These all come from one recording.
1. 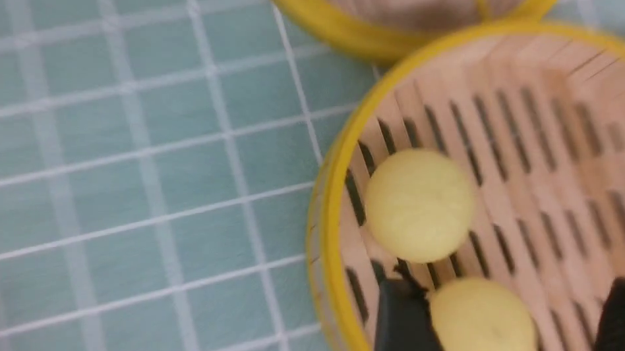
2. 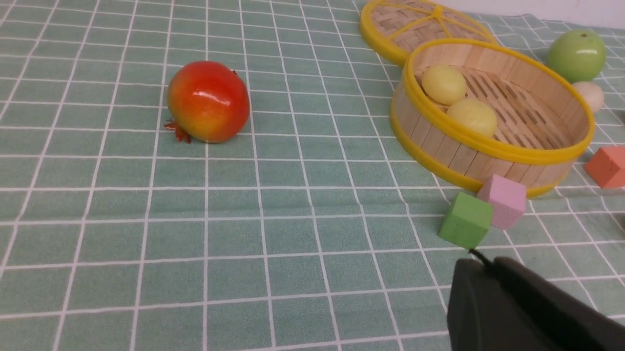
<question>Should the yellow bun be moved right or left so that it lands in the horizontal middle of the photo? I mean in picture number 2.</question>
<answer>Left</answer>
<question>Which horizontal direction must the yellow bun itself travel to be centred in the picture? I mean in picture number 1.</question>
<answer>Left</answer>
